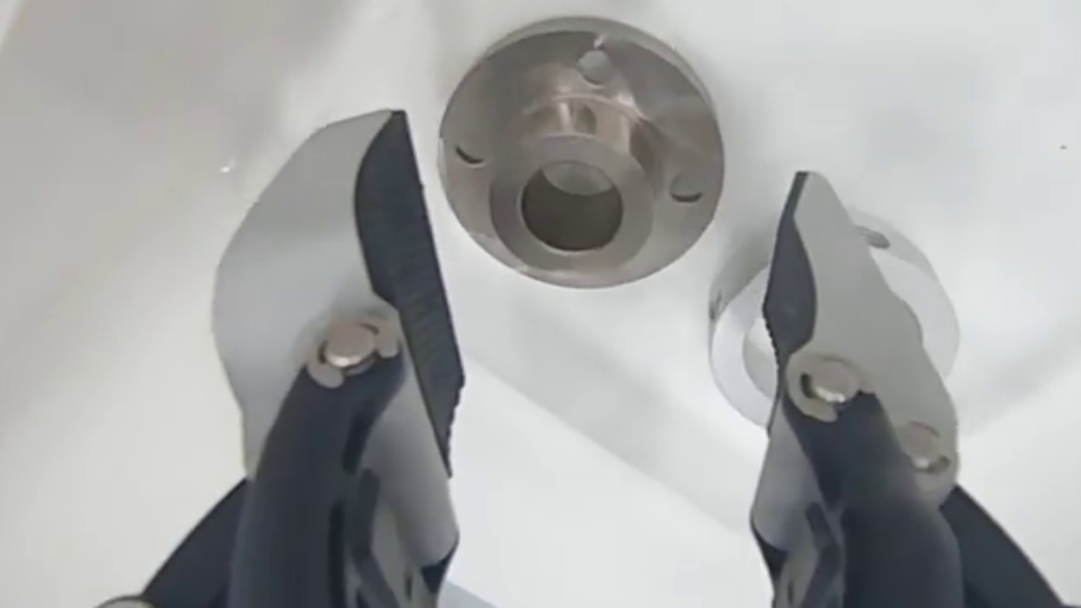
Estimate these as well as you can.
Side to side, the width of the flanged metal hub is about 5.5 cm.
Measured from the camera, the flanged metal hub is 15.2 cm away.
